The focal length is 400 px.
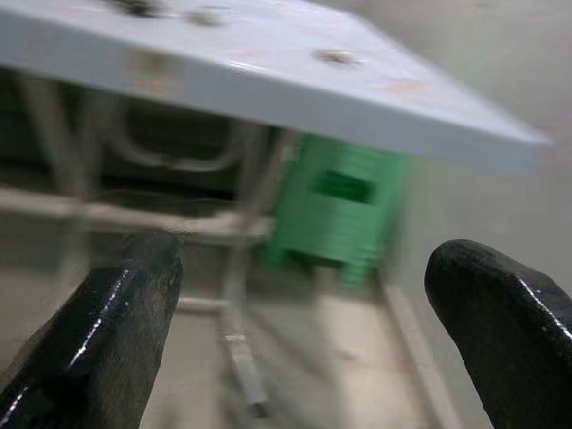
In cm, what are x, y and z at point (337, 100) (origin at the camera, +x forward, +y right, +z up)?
(32.4, 4.2, 9.4)

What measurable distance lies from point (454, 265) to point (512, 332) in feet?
0.077

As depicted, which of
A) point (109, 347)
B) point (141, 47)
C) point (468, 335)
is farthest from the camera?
point (141, 47)

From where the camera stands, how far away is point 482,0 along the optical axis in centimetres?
88.1

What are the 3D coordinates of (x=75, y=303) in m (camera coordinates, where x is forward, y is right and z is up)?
(0.064, -0.035, -0.015)

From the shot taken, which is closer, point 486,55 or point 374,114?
point 374,114

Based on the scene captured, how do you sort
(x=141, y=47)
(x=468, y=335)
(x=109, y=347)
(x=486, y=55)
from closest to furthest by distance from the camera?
1. (x=109, y=347)
2. (x=468, y=335)
3. (x=141, y=47)
4. (x=486, y=55)

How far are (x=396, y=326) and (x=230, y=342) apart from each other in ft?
1.462

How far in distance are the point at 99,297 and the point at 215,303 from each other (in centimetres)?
101.2

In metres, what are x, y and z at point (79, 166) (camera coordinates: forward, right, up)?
(0.838, -0.447, 0.103)

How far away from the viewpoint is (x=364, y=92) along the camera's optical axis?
0.339 meters

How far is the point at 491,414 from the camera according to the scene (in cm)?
7.6

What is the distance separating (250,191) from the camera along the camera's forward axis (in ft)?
2.788

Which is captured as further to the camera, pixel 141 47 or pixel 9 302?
pixel 9 302

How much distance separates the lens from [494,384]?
0.075 metres

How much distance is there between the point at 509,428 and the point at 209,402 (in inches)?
34.86

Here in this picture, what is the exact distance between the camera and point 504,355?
7.3 cm

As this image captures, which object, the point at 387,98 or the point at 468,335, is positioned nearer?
the point at 468,335

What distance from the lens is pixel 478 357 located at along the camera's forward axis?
0.264 ft

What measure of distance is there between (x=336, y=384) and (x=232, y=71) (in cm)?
84.4

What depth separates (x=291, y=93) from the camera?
315 millimetres

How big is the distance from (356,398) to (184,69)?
2.856 ft

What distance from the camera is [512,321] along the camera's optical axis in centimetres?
7.1
